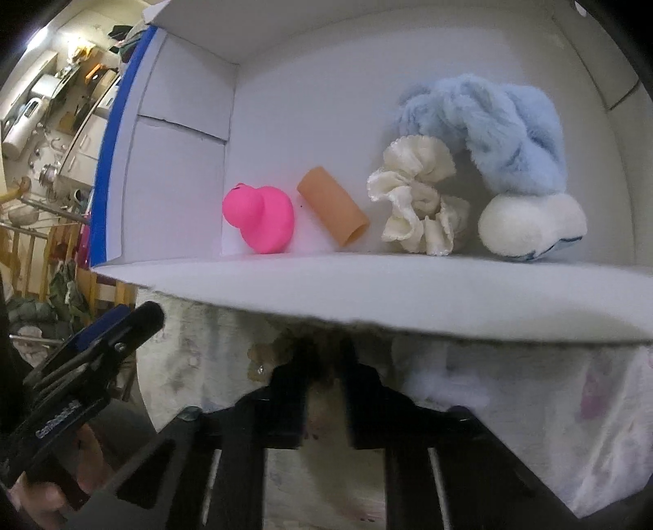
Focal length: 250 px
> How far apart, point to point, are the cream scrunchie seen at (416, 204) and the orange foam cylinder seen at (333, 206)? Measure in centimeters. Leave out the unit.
5.7
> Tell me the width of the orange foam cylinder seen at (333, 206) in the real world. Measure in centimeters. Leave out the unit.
2.5
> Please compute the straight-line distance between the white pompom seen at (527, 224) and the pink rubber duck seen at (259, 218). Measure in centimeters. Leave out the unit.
14.1
